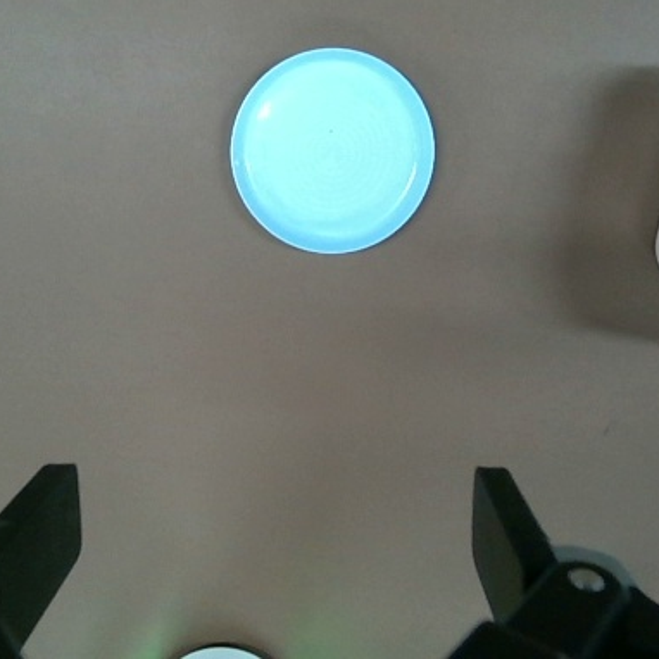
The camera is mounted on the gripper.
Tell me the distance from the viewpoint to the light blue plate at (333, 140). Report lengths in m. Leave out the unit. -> 0.618
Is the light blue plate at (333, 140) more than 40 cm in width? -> no
